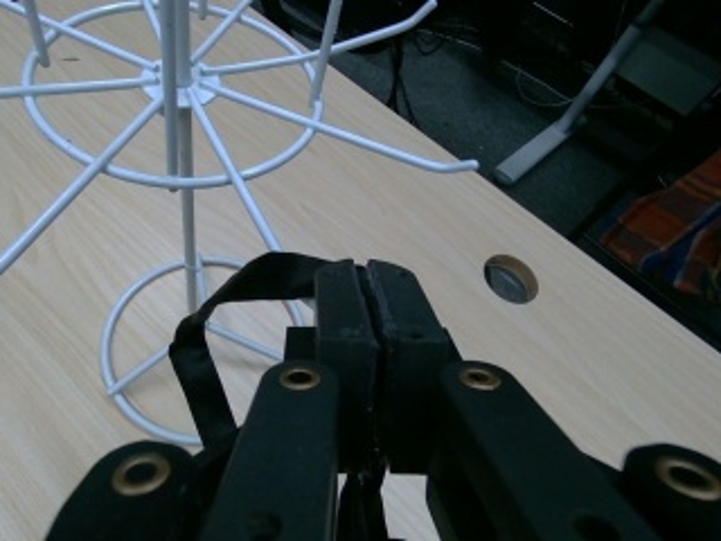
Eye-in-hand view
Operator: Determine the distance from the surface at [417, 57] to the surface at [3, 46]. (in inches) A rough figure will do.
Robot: about 59 in
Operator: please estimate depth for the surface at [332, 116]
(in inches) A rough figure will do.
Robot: about 19 in
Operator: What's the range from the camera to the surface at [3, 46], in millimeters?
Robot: about 431 mm
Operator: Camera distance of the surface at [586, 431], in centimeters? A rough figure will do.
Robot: about 37 cm
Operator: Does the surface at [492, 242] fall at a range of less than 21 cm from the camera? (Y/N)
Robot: N
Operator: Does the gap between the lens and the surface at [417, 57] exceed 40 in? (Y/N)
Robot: Y
